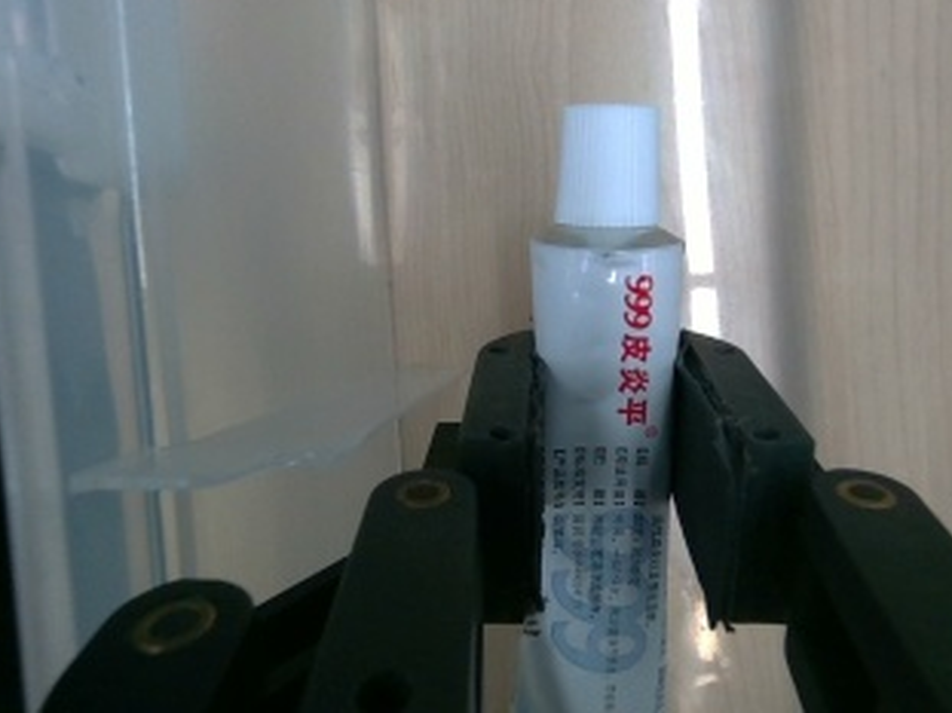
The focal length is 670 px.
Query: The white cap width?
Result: 1.3 centimeters
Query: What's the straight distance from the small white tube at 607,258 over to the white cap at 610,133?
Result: 1.8 centimeters
